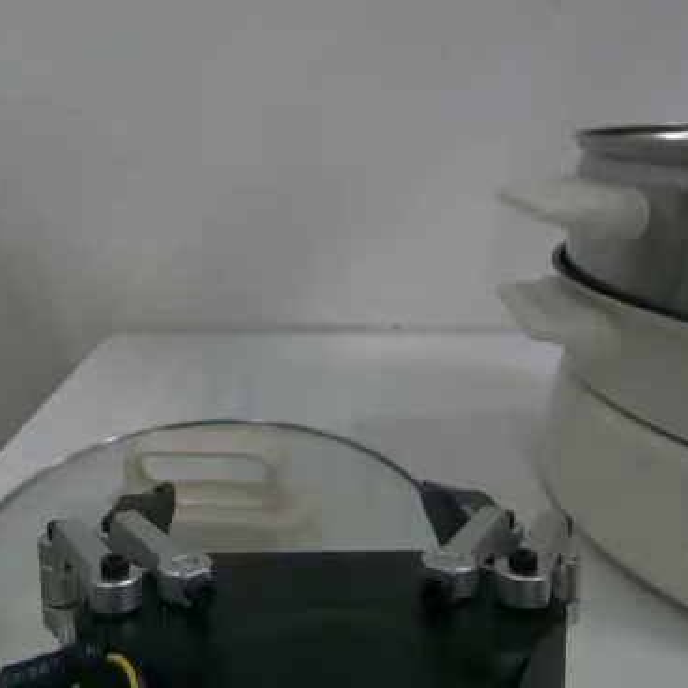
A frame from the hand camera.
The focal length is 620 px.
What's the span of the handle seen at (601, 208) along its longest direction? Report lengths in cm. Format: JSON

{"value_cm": 7.6}

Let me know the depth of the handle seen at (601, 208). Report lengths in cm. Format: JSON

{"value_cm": 27.6}

